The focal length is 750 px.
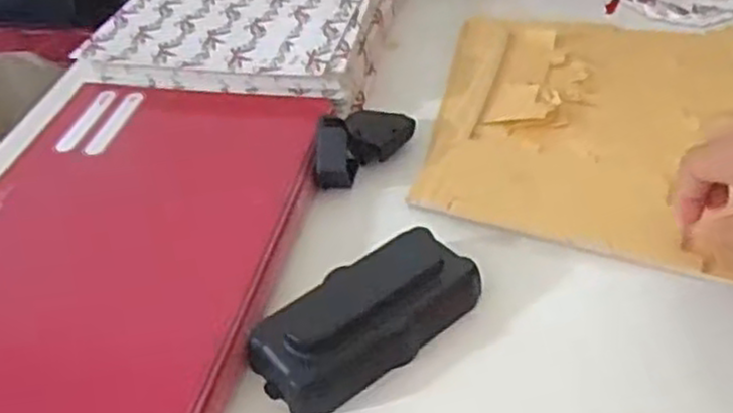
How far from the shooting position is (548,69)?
491 mm

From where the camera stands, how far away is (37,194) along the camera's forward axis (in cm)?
41.7

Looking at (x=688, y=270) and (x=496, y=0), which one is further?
(x=496, y=0)

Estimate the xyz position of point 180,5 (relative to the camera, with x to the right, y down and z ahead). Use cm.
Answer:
(-13.7, -14.9, 54.1)

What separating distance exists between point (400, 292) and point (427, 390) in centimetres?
4.3

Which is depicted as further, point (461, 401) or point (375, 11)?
point (375, 11)

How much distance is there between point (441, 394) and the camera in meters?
0.326

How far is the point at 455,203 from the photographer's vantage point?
15.87 inches

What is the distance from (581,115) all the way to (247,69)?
207mm

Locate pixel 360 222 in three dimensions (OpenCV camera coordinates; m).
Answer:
(-0.003, 0.008, 0.403)

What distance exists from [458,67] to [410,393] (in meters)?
0.254

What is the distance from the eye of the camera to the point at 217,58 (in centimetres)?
47.6

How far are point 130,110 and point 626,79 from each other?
31.7 centimetres

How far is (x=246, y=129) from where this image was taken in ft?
1.536

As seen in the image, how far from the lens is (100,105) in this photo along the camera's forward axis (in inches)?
18.85

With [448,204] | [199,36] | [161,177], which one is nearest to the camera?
[448,204]

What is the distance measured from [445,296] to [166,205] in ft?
0.613

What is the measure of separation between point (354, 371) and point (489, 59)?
26.5 cm

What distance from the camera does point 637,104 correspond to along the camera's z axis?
0.461 metres

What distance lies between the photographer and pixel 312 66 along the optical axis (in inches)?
18.07

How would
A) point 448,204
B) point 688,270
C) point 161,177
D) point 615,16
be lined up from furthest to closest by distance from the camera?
1. point 615,16
2. point 161,177
3. point 448,204
4. point 688,270

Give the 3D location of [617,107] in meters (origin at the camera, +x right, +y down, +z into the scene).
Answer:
(0.152, -0.061, 0.461)
